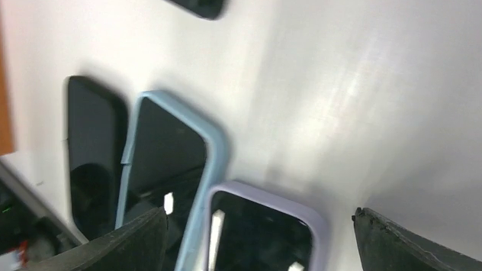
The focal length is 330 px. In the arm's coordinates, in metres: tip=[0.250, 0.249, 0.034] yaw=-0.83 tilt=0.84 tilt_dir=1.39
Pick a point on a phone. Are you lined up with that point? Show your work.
Phone: at (267, 231)
Going straight down, the gripper lands at: (289, 199)
Error right in the picture ≈ -0.011 m
Error up in the picture ≈ -0.020 m
Picture right, in the arm's axes = (cos(yaw), sin(yaw)) = (cos(-0.83), sin(-0.83)) = (0.675, -0.738)
Picture up, in the arm's axes = (-sin(yaw), cos(yaw)) = (0.738, 0.675)
Move = error right × picture right + error up × picture up = -0.011 × (0.675, -0.738) + (-0.020) × (0.738, 0.675) = (-0.022, -0.005) m
Goal = tip + move = (0.250, 0.249) + (-0.022, -0.005) = (0.228, 0.244) m
Length of the move = √((-0.022)² + (-0.005)²) = 0.023 m
Lined up (within 0.02 m)? 0.023 ≥ 0.02, so no
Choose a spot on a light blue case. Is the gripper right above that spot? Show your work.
Light blue case: at (202, 126)
Going straight down, the gripper lands at: (289, 199)
Error right in the picture ≈ -0.055 m
Error up in the picture ≈ 0.035 m
Picture right, in the arm's axes = (cos(yaw), sin(yaw)) = (cos(-0.83), sin(-0.83)) = (0.675, -0.738)
Picture up, in the arm's axes = (-sin(yaw), cos(yaw)) = (0.738, 0.675)
Move = error right × picture right + error up × picture up = -0.055 × (0.675, -0.738) + 0.035 × (0.738, 0.675) = (-0.011, 0.064) m
Goal = tip + move = (0.250, 0.249) + (-0.011, 0.064) = (0.239, 0.313) m
Length of the move = √((-0.011)² + 0.064²) = 0.065 m
Lined up (within 0.02 m)? 0.065 ≥ 0.02, so no
